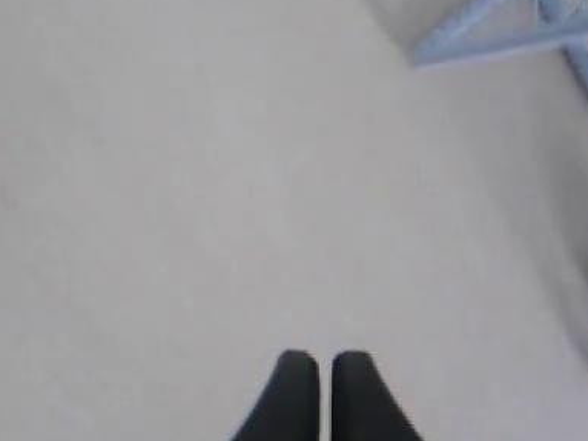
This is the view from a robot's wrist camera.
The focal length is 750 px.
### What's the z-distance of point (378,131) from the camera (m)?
0.301m

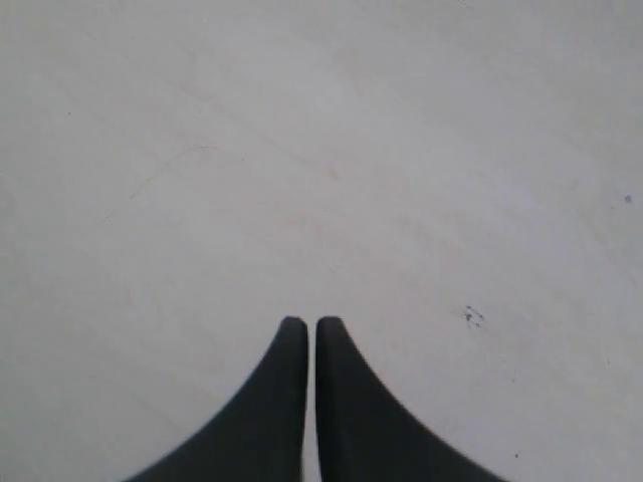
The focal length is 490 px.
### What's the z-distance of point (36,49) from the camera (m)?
0.332m

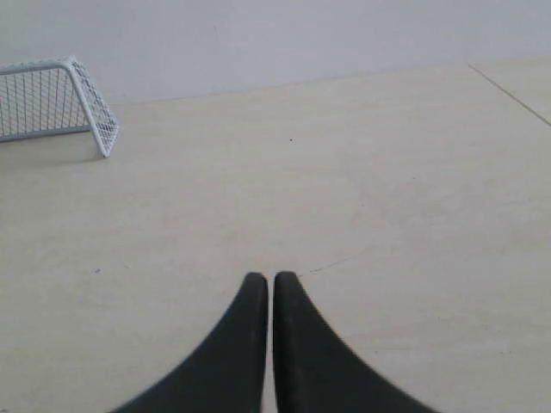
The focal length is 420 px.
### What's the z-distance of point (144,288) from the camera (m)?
0.360m

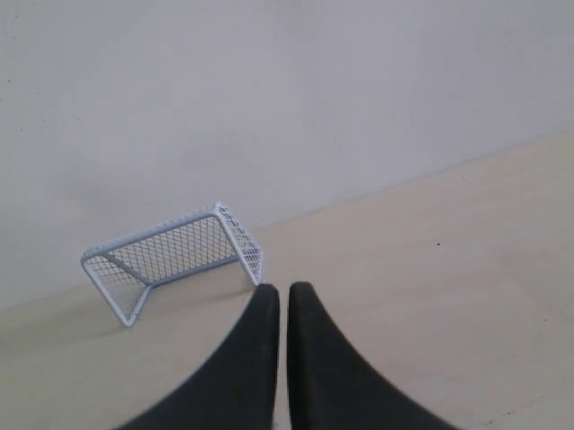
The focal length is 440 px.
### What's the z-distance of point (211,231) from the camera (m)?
0.701m

